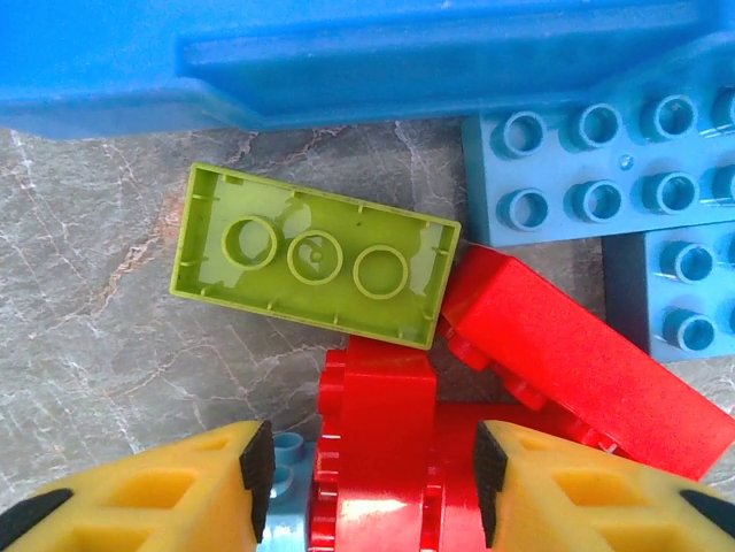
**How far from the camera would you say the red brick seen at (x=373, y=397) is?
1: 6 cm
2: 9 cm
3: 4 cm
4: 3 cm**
2: 9 cm

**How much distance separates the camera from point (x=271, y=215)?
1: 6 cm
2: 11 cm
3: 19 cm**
2: 11 cm

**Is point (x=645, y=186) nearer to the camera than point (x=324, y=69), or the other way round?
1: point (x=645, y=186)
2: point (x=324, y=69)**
2: point (x=324, y=69)

